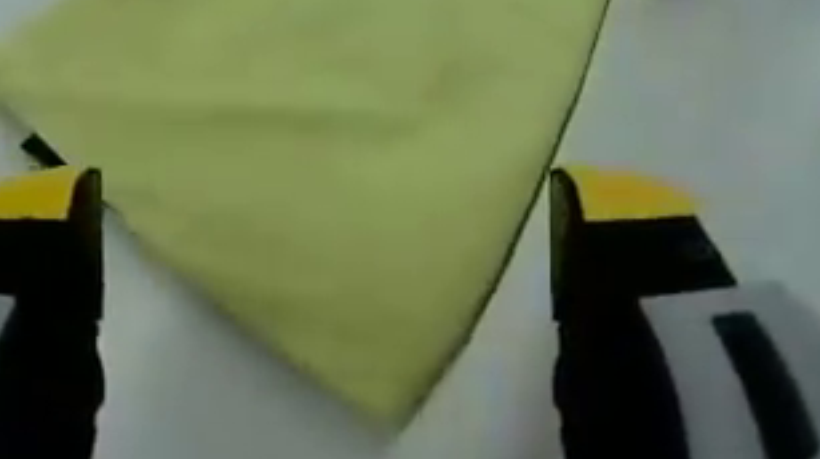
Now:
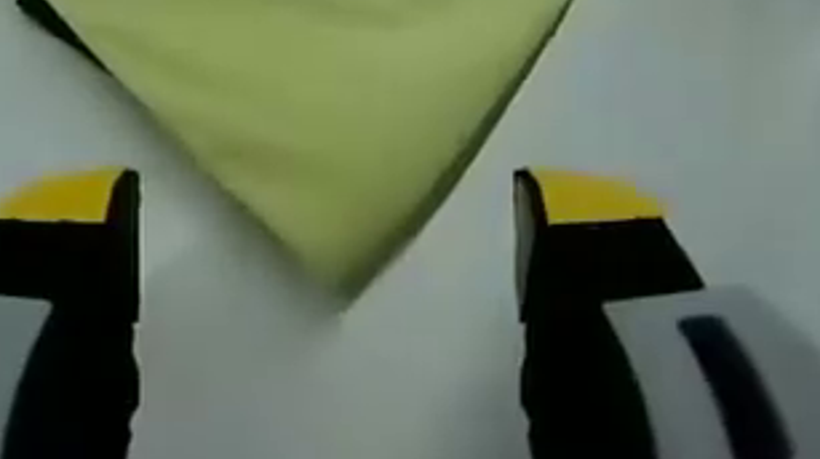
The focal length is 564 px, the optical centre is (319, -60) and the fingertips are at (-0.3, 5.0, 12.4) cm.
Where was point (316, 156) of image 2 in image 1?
[352, 298]
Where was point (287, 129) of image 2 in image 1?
[319, 273]
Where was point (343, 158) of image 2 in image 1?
[378, 296]
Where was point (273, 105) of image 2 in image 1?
[302, 247]
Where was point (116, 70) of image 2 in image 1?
[138, 230]
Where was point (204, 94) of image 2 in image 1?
[234, 250]
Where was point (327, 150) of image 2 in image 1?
[361, 290]
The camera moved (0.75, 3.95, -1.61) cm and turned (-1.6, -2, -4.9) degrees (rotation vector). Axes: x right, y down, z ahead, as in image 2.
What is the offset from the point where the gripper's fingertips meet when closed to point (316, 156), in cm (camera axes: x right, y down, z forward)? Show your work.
Match in image 1: (352, 298)
Lens distortion: too large to triangulate
Depth by eye: about 17.0 cm
Right of the camera: about -0.1 cm
Down from the camera: about 6.9 cm
Offset = (right, down, depth) - fingertips = (-0.1, 6.9, 17.0) - (-0.3, 5.0, 12.4) = (0.2, 1.9, 4.6) cm
Between the fingers? no
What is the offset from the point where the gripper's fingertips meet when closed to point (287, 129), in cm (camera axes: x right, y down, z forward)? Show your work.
Match in image 1: (319, 273)
Lens distortion: too large to triangulate
Depth by eye: about 17.8 cm
Right of the camera: about -1.1 cm
Down from the camera: about 6.2 cm
Offset = (right, down, depth) - fingertips = (-1.1, 6.2, 17.8) - (-0.3, 5.0, 12.4) = (-0.8, 1.2, 5.4) cm
Between the fingers? no
